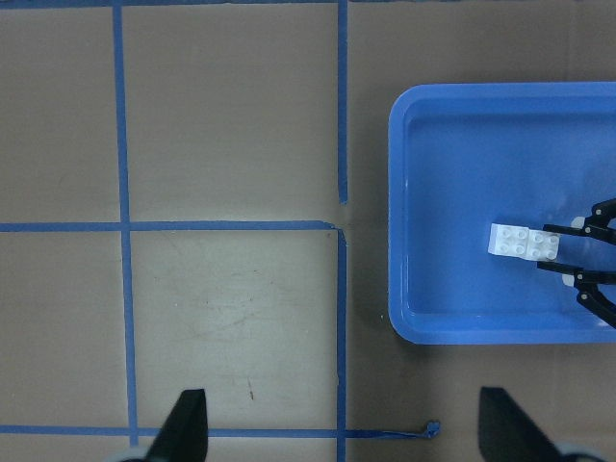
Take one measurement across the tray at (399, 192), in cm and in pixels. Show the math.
Physical size ≈ 26.5 cm
Edges: (501, 83), (501, 344)
Size in pixels = 344 − 83 = 261 px
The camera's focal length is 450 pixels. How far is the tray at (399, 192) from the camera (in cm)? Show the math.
Distance from the camera = focal length × physical size ÷ size in pixels = 450 × 26.5 ÷ 261 = 45.7 cm
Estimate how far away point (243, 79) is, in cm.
48.1
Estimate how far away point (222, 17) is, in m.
0.477
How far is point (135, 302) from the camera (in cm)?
50.5
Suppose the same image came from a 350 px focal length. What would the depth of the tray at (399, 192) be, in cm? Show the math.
Distance from the camera = focal length × physical size ÷ size in pixels = 350 × 26.5 ÷ 261 = 35.5 cm
